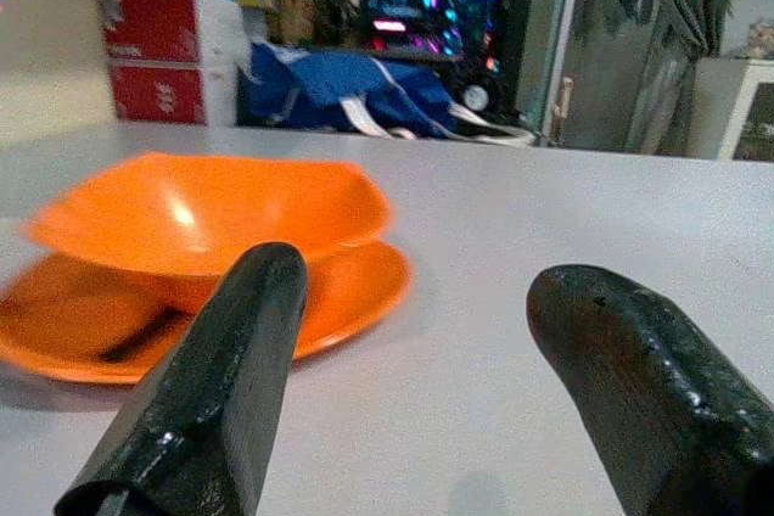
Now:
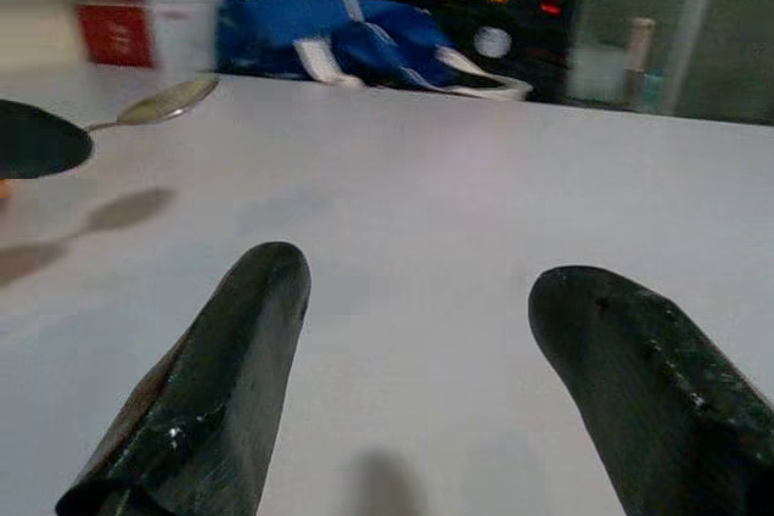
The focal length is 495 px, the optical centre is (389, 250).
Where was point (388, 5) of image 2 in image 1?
[412, 69]
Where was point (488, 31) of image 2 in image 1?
[473, 89]
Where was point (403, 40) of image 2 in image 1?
[418, 97]
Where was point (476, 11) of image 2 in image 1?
[459, 73]
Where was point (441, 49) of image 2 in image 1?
[453, 105]
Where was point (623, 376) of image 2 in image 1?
on the gripper
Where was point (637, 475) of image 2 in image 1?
on the gripper
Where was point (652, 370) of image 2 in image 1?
on the gripper
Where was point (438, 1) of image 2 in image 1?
[431, 64]
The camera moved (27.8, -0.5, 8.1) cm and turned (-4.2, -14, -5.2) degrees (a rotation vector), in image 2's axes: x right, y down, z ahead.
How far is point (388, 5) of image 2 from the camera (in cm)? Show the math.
In image 1: (412, 69)
Lens distortion: small
With the camera's turn undone = (412, 69) rotated by (4.2, 14, 5.2) degrees = (560, 26)
Shift in x = 560 - 388 = 172 px
Pixels from centre = 560 - 389 = 171 px
Depth = (focal length * move right - pixels from centre * move ahead) / shift = (495 * 27.8 - 171 * 8.1) / 172 = (13761 - 1385.1) / 172 = 12375.9 / 172 = 72.0 cm
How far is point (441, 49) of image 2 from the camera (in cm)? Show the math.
In image 1: (453, 105)
Lens distortion: small
With the camera's turn undone = (453, 105) rotated by (4.2, 14, 5.2) degrees = (602, 66)
Shift in x = 602 - 441 = 161 px
Pixels from centre = 602 - 389 = 213 px
Depth = (focal length * move right - pixels from centre * move ahead) / shift = (495 * 27.8 - 213 * 8.1) / 161 = (13761 - 1725.3) / 161 = 12035.7 / 161 = 74.8 cm
